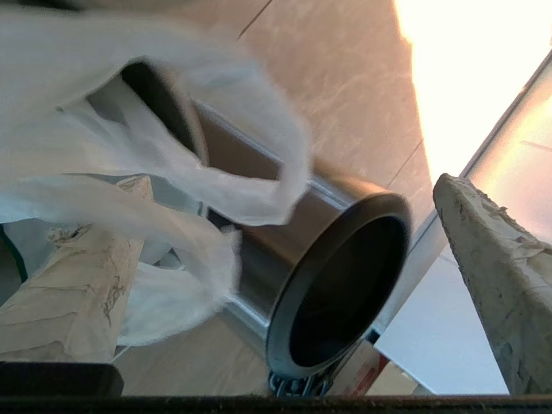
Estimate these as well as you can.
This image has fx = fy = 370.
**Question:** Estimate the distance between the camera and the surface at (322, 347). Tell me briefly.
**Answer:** Close to 41 cm.

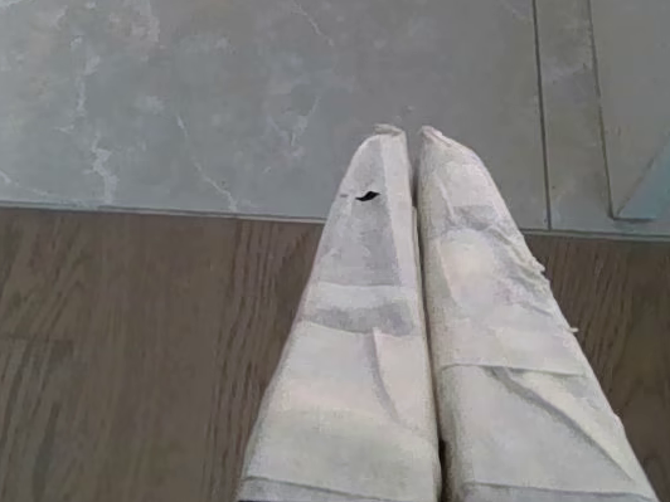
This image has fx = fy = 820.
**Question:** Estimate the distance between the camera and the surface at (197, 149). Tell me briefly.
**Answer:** Close to 83 cm.

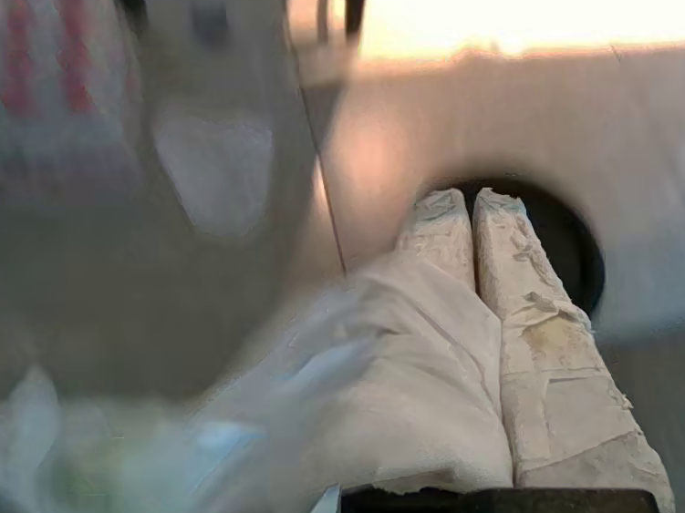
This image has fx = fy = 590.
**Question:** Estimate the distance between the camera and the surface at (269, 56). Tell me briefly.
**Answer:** Close to 103 cm.

